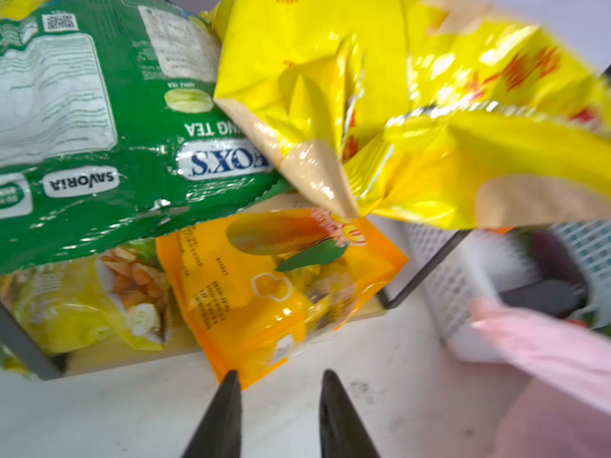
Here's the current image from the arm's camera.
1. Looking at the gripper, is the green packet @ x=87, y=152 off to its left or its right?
left
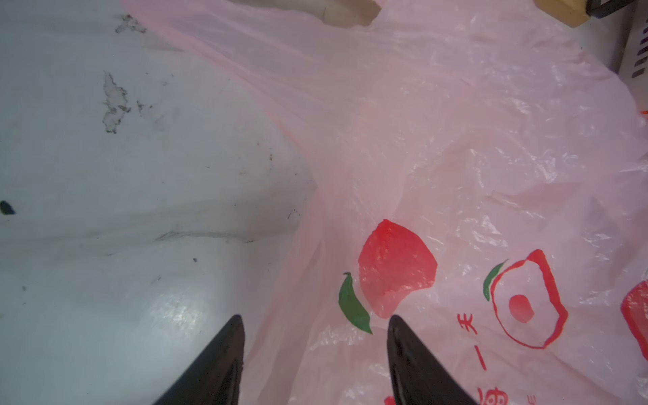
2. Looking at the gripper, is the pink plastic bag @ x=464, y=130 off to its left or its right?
right
